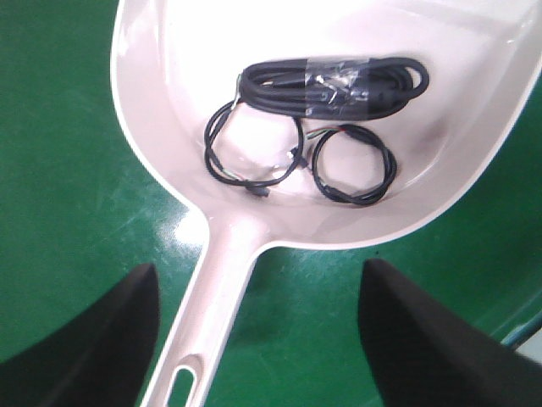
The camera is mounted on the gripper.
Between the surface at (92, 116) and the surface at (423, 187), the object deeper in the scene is the surface at (92, 116).
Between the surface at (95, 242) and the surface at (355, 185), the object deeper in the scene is the surface at (95, 242).
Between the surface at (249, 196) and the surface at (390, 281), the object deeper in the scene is the surface at (249, 196).
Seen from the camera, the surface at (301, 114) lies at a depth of 9.8 inches.
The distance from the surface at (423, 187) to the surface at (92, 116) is 9.1 inches.
